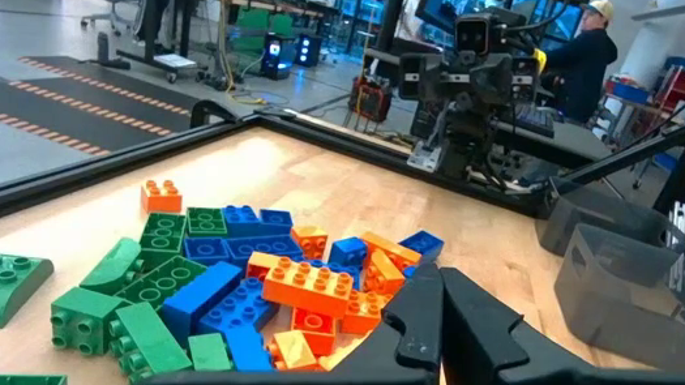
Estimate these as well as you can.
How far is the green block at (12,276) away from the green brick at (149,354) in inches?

Roughly 4.9 inches.

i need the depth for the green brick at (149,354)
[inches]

Roughly 9.2 inches.

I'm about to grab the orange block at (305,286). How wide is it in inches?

Roughly 1.3 inches.

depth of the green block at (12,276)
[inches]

Roughly 10.7 inches.

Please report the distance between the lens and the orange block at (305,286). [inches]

Roughly 12.3 inches.

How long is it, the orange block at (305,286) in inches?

Roughly 2.4 inches.

